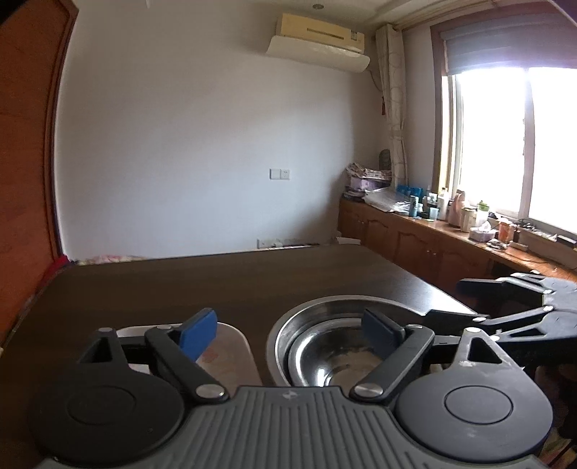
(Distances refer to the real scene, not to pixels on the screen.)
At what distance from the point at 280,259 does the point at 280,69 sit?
1904 mm

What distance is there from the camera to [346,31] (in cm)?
158.0

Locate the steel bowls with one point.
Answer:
(317, 346)

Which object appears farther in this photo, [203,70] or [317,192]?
[317,192]

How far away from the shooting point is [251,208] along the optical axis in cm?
205.9

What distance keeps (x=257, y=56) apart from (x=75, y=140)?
61.25 inches

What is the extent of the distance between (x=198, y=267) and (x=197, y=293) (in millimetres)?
85

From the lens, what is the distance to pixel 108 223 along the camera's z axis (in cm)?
174.7

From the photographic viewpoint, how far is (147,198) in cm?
179.3

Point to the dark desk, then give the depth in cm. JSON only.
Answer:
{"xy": [216, 285], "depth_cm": 37.3}

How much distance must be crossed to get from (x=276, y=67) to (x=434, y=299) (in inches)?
80.66

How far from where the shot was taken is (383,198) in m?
1.789

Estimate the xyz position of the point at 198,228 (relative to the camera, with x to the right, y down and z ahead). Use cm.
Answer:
(-68.4, -17.0, 198.8)

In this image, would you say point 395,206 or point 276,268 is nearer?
point 276,268

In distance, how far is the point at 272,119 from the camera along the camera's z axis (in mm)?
1872

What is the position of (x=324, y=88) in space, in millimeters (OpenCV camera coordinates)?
(307, -1315, 1880)

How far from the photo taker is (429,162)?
64.88 inches

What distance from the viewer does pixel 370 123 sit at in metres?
2.069
